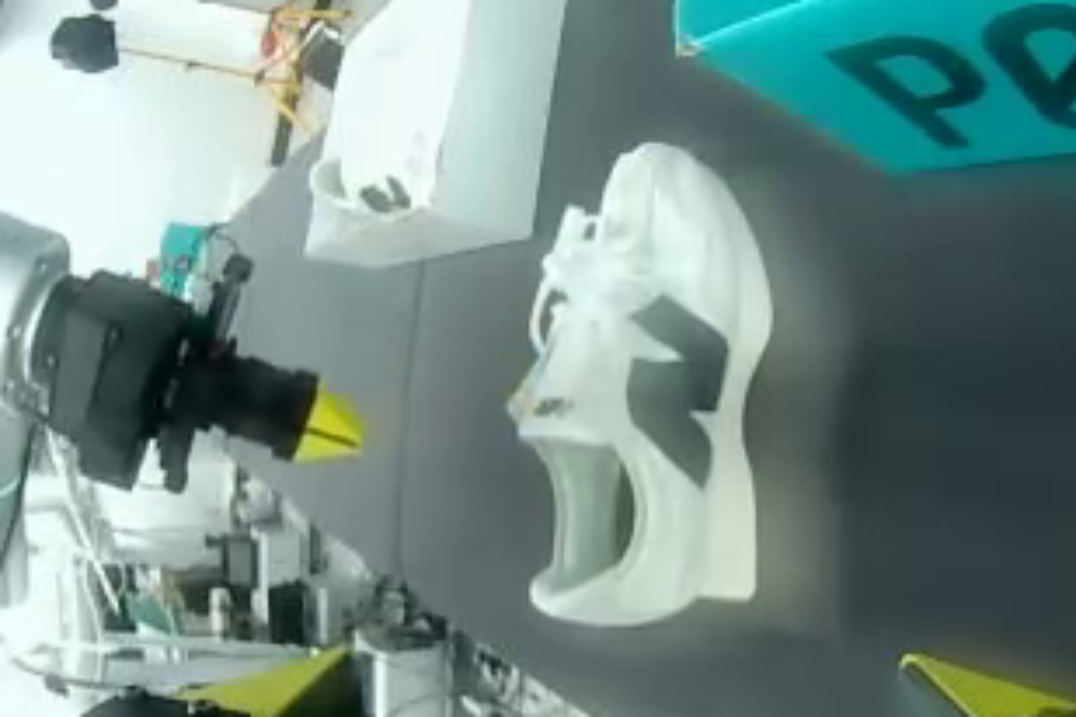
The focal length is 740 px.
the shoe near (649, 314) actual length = 11 inches
